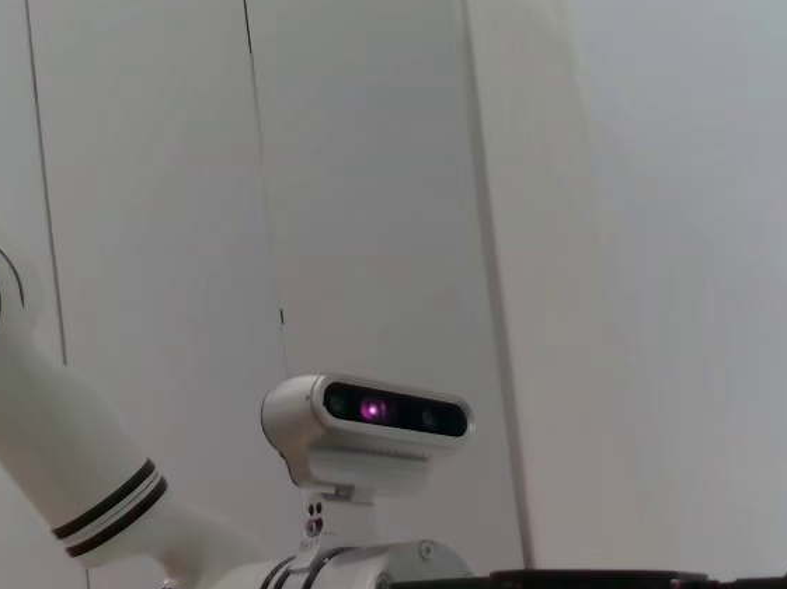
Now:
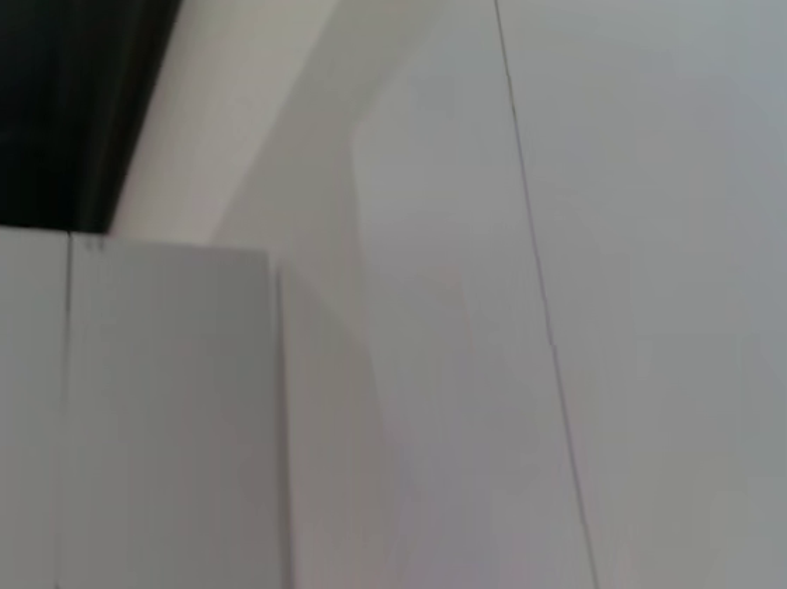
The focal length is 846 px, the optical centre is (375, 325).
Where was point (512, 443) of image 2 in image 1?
[746, 114]
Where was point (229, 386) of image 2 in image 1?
[418, 100]
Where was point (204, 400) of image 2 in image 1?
[394, 117]
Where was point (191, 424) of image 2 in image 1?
[385, 143]
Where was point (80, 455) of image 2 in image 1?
[284, 183]
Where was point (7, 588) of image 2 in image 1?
[240, 309]
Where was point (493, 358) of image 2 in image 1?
[721, 15]
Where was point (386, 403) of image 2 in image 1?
[591, 92]
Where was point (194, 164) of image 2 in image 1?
out of view
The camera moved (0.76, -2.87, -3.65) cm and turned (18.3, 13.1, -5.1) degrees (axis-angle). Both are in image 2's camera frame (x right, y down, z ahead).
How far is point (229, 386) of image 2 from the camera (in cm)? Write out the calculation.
In image 1: (418, 100)
Lens distortion: small
Corrected for the turn = (418, 100) rotated by (-18.3, -13.1, 5.1) degrees = (231, 371)
Shift in y = 371 - 386 = -15 px
Pixels from centre = 371 - 325 = 46 px
Depth = (focal length × move down - pixels from centre × move ahead) / shift = (846 × (-2.87) - 46 × (-3.65)) / (-15) = (-2428.02 - (-167.9)) / (-15) = -2260.12 / (-15) = 150.7 cm
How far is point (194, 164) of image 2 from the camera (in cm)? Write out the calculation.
In image 1: out of view, so can't triangulate
Estimated depth ≈ 217.6 cm
